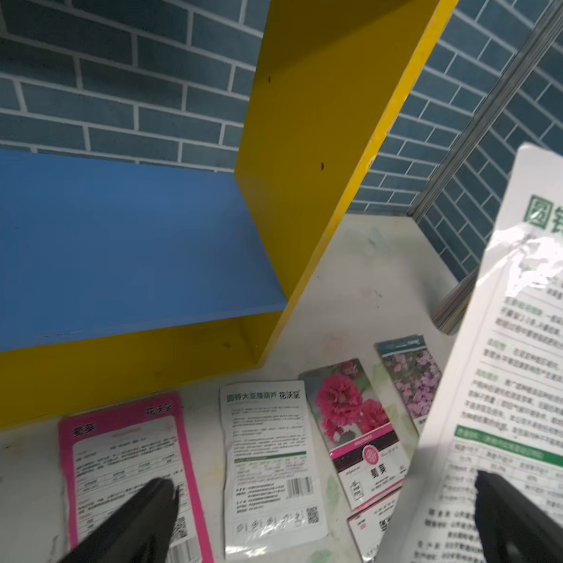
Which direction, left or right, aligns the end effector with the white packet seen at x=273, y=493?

left

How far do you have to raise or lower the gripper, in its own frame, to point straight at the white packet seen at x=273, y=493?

down by 9.9 in

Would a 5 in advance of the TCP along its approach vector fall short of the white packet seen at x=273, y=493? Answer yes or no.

yes

